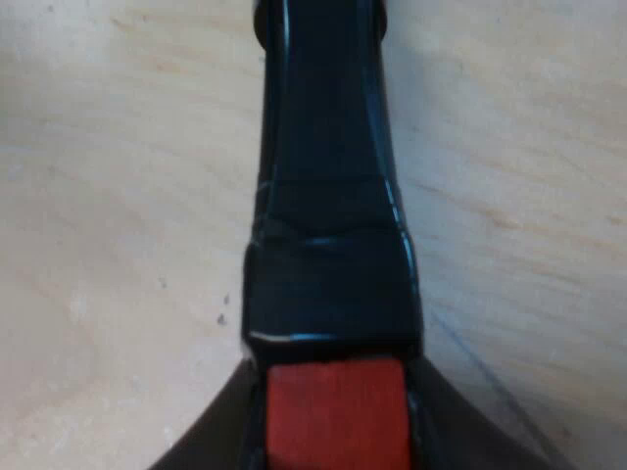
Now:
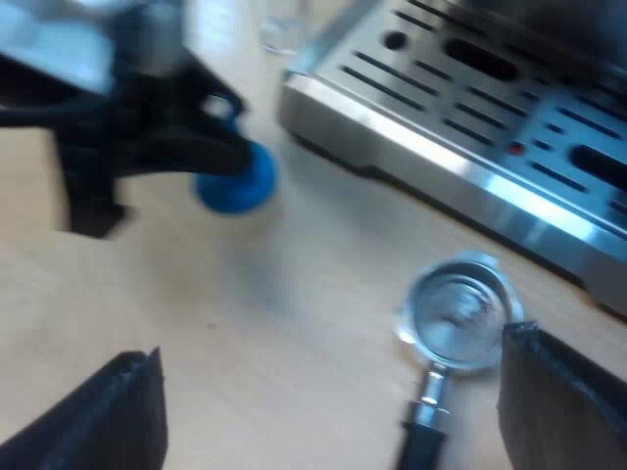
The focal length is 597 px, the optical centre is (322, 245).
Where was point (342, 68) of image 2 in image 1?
out of view
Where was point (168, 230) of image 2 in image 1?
out of view
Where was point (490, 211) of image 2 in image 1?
out of view
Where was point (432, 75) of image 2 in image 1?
out of view
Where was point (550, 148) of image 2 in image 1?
out of view
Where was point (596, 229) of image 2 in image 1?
out of view
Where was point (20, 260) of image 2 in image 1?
out of view
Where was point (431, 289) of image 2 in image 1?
out of view
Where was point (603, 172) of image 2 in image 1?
out of view
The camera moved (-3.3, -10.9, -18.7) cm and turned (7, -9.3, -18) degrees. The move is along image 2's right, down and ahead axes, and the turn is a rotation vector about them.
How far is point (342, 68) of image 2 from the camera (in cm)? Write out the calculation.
Same point in image 1: out of view, so can't triangulate
Depth by eye ≈ 40.0 cm
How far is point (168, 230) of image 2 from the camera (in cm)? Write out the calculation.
Same point in image 1: out of view, so can't triangulate
Depth by eye ≈ 40.5 cm
